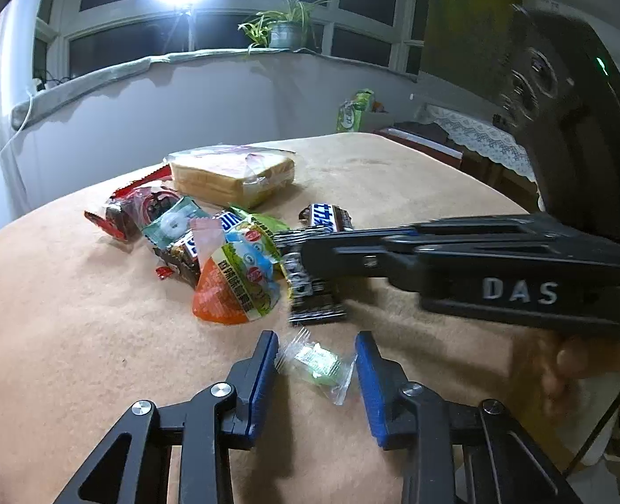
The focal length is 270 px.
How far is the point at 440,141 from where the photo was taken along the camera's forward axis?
3.211ft

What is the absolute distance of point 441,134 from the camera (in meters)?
1.021

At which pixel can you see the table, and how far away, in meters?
[411, 174], 0.341 meters

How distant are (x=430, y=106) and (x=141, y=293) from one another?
4.619 ft

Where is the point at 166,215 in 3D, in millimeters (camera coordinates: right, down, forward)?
(-96, -26, 163)

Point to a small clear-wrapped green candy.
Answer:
[318,364]

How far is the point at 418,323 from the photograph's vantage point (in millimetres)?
141

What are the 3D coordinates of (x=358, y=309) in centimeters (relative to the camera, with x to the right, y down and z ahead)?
(2.7, 3.2, 14.7)

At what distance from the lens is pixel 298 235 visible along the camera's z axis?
0.136m

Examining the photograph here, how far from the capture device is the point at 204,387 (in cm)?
10.3

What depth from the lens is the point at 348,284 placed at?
6.38 inches

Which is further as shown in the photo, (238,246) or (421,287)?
(238,246)

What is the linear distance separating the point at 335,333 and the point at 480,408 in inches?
3.24

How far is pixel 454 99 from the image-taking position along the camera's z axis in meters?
1.181

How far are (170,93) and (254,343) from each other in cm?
74.0

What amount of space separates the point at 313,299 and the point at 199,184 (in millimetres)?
162

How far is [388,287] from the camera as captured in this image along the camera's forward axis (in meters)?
0.162

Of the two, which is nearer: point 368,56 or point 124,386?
point 124,386

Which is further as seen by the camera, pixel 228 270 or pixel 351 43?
pixel 351 43
